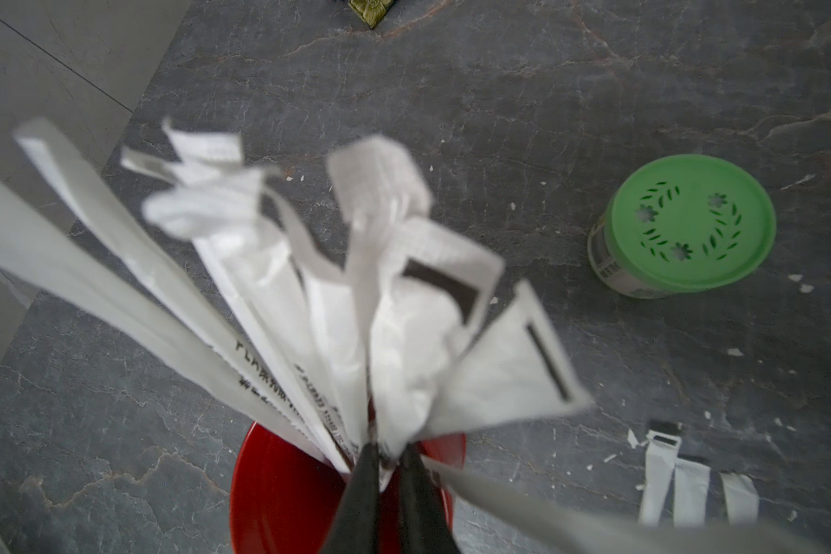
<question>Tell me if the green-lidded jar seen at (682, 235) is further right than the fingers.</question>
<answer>yep</answer>
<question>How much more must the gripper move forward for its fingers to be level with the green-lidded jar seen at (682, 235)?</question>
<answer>around 3.6 inches</answer>
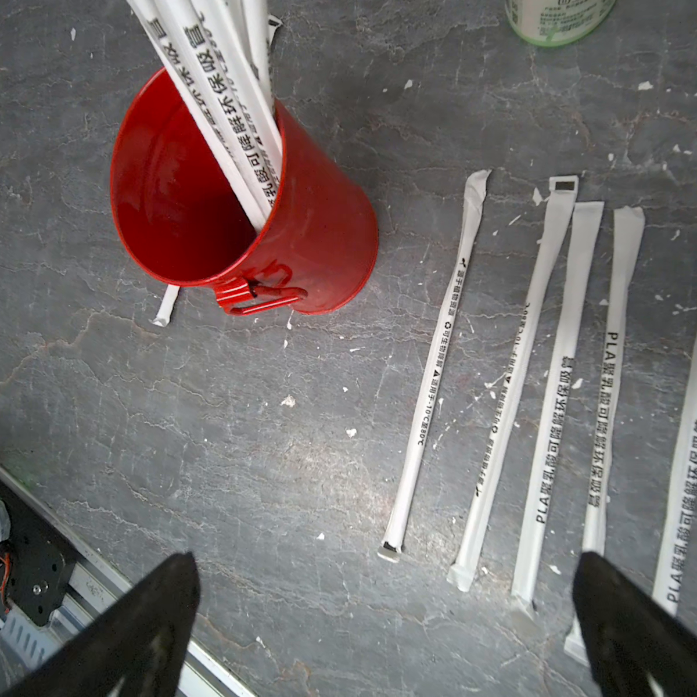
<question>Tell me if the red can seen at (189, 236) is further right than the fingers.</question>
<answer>nope</answer>
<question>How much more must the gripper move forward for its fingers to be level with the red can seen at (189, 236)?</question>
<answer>around 6.0 inches</answer>
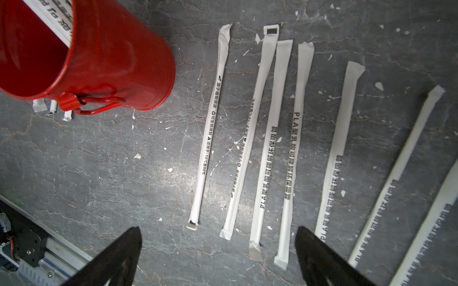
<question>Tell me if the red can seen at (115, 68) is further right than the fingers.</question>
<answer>nope</answer>
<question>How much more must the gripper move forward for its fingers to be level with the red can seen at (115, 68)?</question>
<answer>around 2.8 inches</answer>
